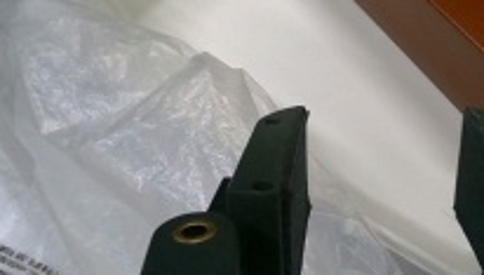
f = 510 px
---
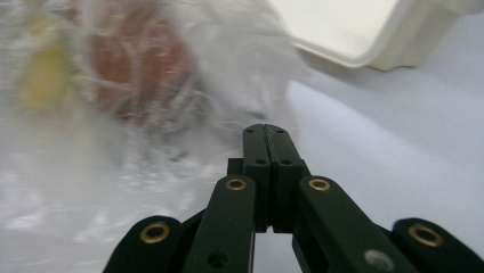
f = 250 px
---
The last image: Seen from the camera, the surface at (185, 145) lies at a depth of 148 millimetres.
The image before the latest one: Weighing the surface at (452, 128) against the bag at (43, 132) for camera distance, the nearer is the bag at (43, 132).
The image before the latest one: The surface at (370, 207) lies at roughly 229 millimetres from the camera.
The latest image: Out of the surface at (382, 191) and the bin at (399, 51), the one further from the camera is the bin at (399, 51).
